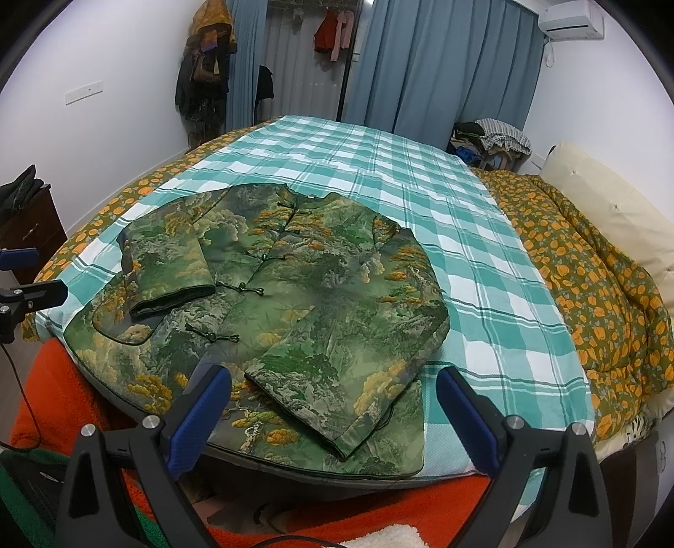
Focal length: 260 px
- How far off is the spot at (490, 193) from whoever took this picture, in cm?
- 107.7 centimetres.
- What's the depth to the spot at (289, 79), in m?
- 3.089 metres.
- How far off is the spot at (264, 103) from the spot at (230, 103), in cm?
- 117.3 centimetres.
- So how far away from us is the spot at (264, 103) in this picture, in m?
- 2.966 metres.
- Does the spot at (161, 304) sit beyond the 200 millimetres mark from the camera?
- Yes.
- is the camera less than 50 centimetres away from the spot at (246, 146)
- No.
